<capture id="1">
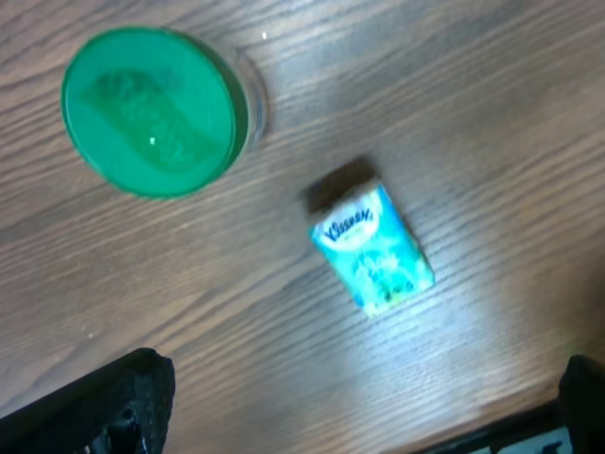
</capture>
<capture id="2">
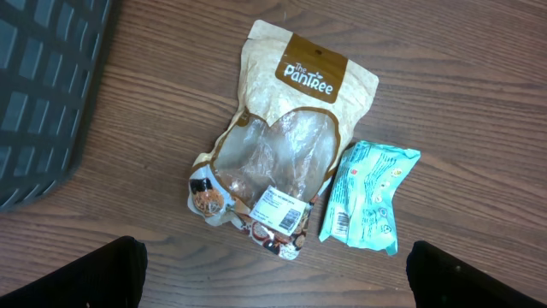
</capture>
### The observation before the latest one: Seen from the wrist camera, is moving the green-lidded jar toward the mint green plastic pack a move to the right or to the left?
right

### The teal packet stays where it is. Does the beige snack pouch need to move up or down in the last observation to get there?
down

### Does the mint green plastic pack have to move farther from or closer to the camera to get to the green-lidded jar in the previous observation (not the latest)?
closer

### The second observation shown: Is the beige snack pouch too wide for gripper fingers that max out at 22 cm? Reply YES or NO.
NO

